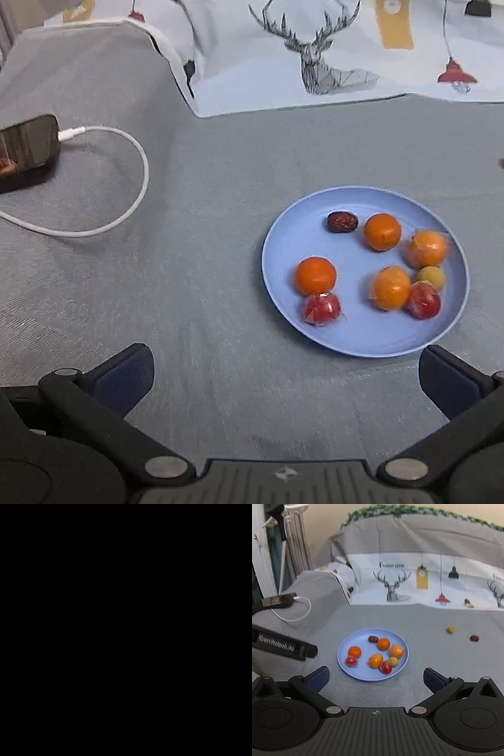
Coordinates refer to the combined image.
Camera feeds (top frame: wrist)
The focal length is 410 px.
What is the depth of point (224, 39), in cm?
59.0
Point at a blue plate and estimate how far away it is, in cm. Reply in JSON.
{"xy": [285, 262], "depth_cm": 39.7}
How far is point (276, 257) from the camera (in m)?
0.396
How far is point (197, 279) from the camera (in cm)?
38.2
